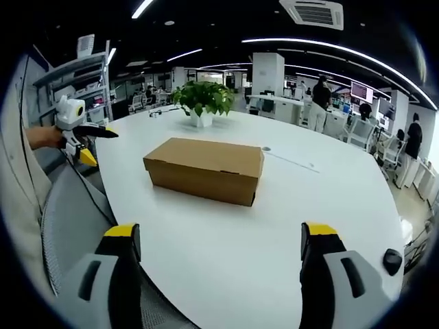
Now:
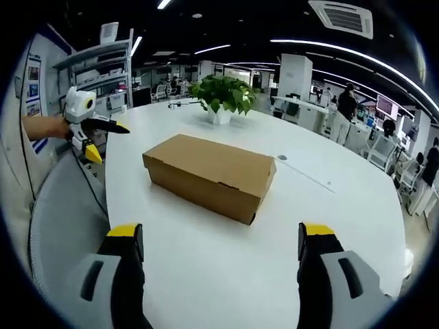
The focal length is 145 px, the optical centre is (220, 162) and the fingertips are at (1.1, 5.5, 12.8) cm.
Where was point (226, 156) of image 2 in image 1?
[220, 151]
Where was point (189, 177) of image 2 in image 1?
[191, 172]
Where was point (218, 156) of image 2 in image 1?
[214, 151]
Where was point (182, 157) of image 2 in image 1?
[182, 156]
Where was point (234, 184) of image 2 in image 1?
[234, 170]
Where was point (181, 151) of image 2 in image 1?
[178, 151]
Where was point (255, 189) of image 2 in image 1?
[252, 172]
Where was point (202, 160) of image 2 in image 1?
[201, 156]
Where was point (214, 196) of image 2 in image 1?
[215, 186]
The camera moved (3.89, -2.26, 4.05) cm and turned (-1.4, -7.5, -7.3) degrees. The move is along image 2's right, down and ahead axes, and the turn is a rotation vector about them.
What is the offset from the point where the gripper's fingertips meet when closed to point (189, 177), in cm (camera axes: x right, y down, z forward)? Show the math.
Same point in image 1: (191, 172)
Lens distortion: small
Without the rotation = (191, 172) rotated by (1.4, 7.5, 7.3) degrees = (210, 166)
Shift in x = 210 - 189 = 21 px
Pixels from centre = 210 - 220 = -10 px
Depth = (focal length · move right - pixels from centre · move ahead) / shift = (145 · 3.89 - (-10) · 4.05) / 21 = (564.05 - (-40.5)) / 21 = 604.55 / 21 = 28.8 cm
Right of the camera ≈ -6.2 cm
Down from the camera ≈ 3.2 cm
Offset = (right, down, depth) - fingertips = (-6.2, 3.2, 28.8) - (1.1, 5.5, 12.8) = (-7.3, -2.3, 16.0) cm
Between the fingers? no
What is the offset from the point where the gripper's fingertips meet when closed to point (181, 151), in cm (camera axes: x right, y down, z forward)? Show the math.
Same point in image 1: (178, 151)
Lens distortion: small
Without the rotation = (178, 151) rotated by (1.4, 7.5, 7.3) degrees = (200, 144)
Shift in x = 200 - 181 = 19 px
Pixels from centre = 200 - 220 = -20 px
Depth = (focal length · move right - pixels from centre · move ahead) / shift = (145 · 3.89 - (-20) · 4.05) / 19 = (564.05 - (-81)) / 19 = 645.05 / 19 = 33.9 cm
Right of the camera ≈ -9.3 cm
Down from the camera ≈ -2.5 cm
Offset = (right, down, depth) - fingertips = (-9.3, -2.5, 33.9) - (1.1, 5.5, 12.8) = (-10.4, -8.0, 21.1) cm
Between the fingers? no
